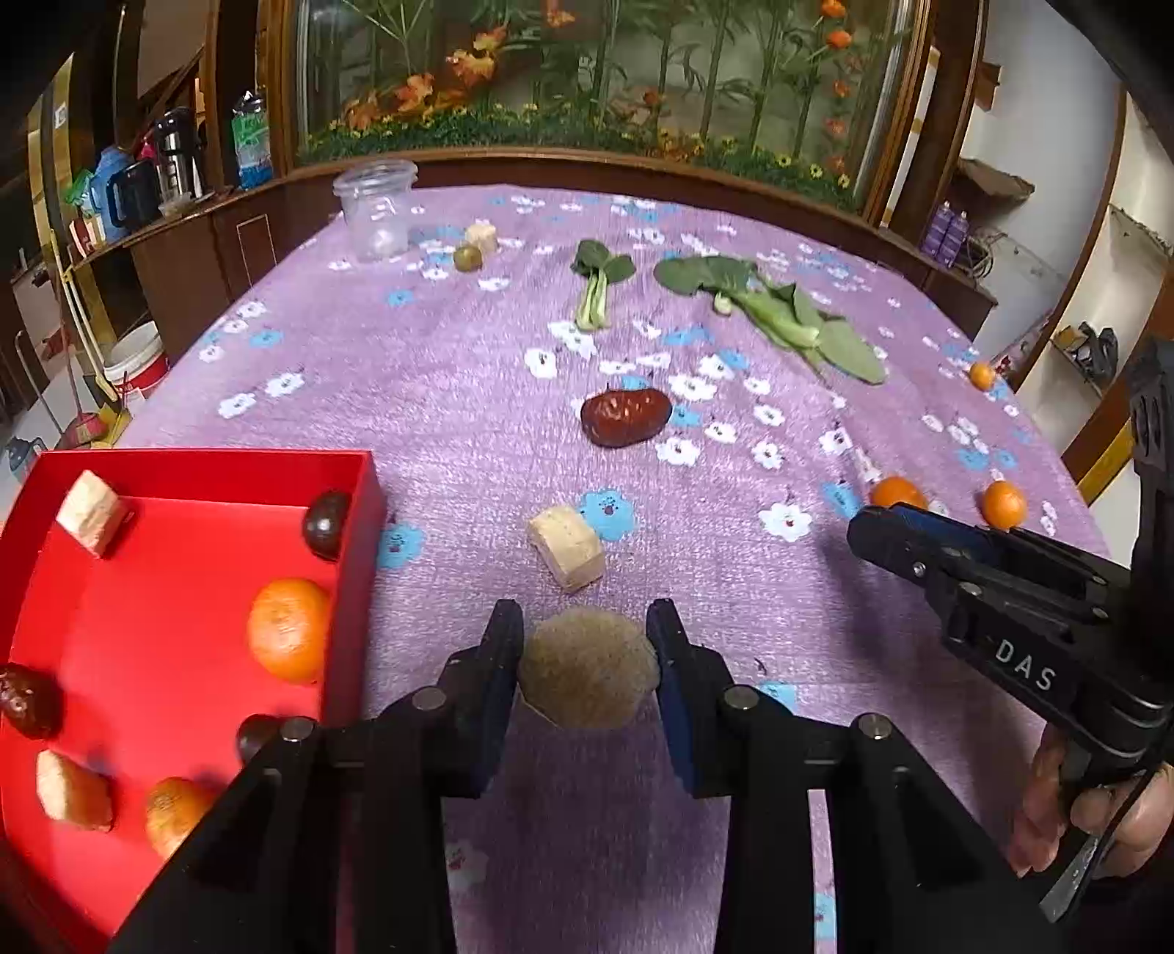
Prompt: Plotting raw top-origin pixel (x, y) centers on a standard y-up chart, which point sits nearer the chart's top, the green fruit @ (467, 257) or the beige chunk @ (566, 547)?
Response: the beige chunk

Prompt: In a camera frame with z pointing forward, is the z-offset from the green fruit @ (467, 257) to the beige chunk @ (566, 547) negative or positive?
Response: negative

